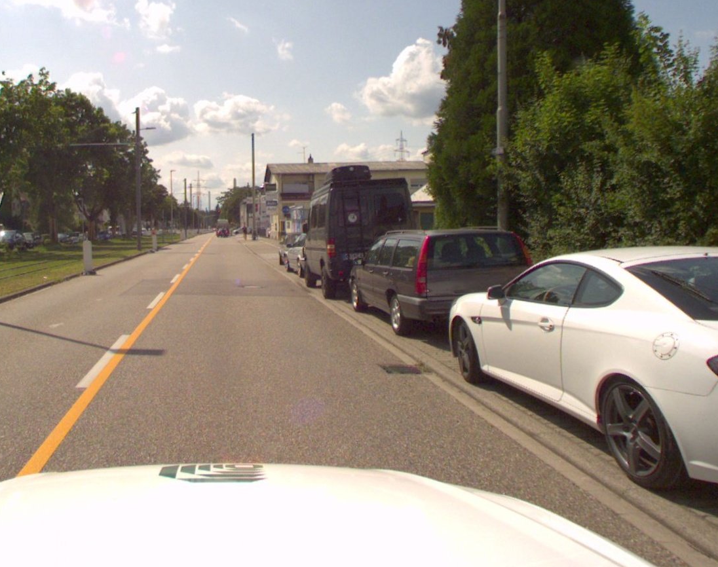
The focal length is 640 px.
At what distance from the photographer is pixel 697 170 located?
1384 centimetres

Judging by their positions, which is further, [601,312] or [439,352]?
[439,352]

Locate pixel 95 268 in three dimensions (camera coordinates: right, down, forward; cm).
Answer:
(-1027, -49, 2327)

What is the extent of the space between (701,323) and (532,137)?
15885 mm

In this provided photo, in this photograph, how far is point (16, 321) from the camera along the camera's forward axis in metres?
9.42

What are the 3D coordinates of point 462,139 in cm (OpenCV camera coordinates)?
(323, -489, 2272)

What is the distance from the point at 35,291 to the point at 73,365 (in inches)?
380

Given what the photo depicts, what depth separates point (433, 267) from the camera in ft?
28.1

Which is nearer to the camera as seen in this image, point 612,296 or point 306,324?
point 612,296

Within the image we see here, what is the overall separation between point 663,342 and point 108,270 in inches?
837

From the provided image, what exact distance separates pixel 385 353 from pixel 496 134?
15638 millimetres

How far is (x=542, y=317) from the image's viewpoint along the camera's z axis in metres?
5.15

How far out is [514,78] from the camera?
22.2m

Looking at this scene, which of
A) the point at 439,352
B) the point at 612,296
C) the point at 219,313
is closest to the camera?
the point at 612,296

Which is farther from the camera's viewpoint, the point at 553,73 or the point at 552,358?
the point at 553,73

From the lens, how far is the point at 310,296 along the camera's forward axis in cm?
1450

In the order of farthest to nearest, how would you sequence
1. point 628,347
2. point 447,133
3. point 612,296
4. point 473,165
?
point 447,133
point 473,165
point 612,296
point 628,347

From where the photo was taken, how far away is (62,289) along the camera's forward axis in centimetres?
1487

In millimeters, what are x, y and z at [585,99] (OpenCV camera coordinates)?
(5639, -4827, 18245)

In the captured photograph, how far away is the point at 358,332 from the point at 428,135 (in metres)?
16.6

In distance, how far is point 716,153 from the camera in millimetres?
13850

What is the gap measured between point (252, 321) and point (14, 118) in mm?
32633

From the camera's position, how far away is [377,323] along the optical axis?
10.3m
